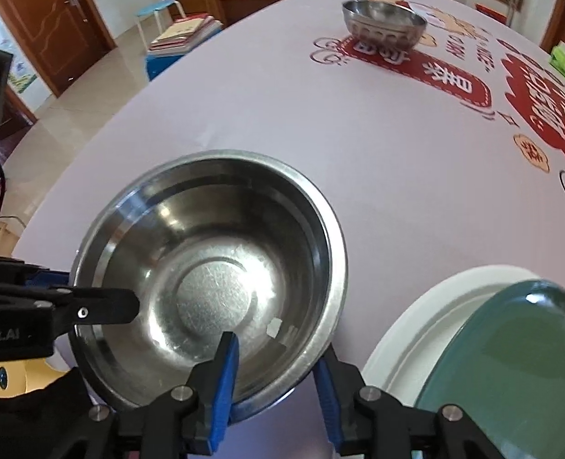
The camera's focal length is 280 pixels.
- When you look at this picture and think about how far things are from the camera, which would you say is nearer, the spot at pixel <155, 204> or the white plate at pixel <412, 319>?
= white plate at pixel <412, 319>
